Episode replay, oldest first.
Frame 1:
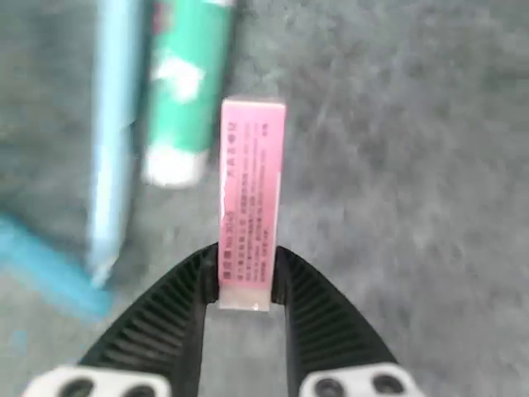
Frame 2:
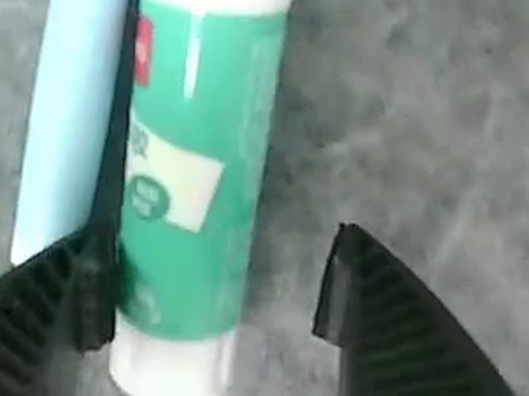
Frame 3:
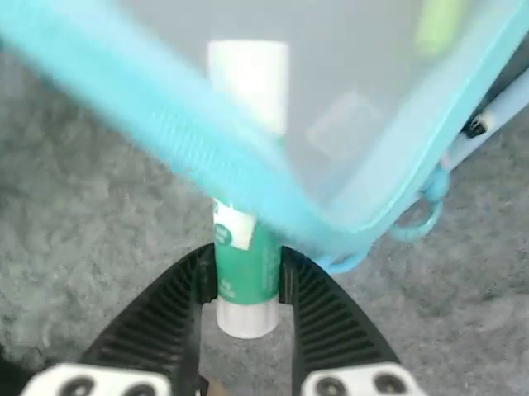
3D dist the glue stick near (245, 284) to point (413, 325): 14.3 cm
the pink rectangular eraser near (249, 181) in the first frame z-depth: 10.4 cm
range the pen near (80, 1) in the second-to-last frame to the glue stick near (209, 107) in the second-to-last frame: 2.4 cm
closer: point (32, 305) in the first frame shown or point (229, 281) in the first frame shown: Point (229, 281) in the first frame shown
